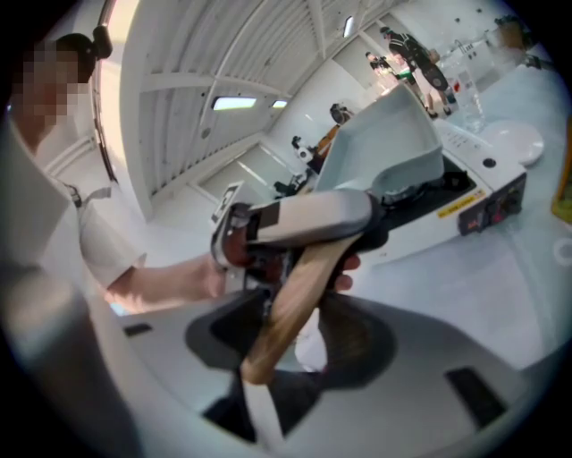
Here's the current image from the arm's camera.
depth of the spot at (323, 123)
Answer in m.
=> About 4.437m
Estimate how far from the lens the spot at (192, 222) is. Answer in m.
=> About 2.217m
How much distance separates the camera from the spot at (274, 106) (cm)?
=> About 314.6cm
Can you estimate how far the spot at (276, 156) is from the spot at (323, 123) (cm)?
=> About 226.5cm
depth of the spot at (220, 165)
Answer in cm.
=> About 318.9cm
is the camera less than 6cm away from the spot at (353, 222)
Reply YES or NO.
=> NO
